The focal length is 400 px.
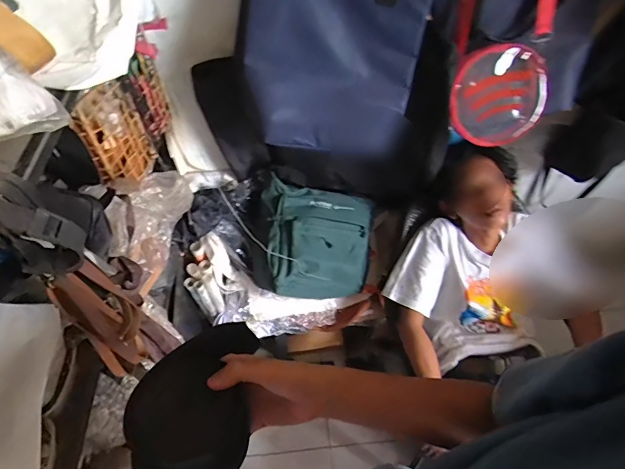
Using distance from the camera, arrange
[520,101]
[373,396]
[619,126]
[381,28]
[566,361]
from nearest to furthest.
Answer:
[373,396], [381,28], [520,101], [619,126], [566,361]

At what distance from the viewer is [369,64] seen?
2.698 feet

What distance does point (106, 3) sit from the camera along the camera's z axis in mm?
502

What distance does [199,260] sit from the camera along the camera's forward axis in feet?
3.643

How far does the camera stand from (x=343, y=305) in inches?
48.32

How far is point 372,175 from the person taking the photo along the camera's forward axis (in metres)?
1.145

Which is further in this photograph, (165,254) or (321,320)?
(321,320)

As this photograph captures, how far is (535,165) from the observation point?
1330mm

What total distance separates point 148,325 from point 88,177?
0.982 ft

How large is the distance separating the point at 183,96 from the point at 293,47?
1.079 feet

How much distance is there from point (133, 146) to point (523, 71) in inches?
32.53

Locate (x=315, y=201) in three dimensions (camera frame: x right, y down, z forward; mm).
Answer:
(10, -95, 1157)

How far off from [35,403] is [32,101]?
1.074 feet

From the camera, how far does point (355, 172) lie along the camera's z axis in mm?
1128

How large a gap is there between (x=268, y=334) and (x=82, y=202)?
0.672 metres

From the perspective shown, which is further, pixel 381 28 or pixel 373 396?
pixel 381 28

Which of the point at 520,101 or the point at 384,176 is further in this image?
the point at 384,176

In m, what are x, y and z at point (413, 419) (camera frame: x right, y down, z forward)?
(0.107, 0.195, 0.421)

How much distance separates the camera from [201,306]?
45.81 inches

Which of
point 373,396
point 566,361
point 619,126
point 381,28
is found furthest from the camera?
point 566,361

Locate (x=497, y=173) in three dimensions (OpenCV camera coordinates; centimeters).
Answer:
(60.9, -20.2, 131.7)

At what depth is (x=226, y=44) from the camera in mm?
899

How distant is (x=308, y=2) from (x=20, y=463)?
2.659 feet
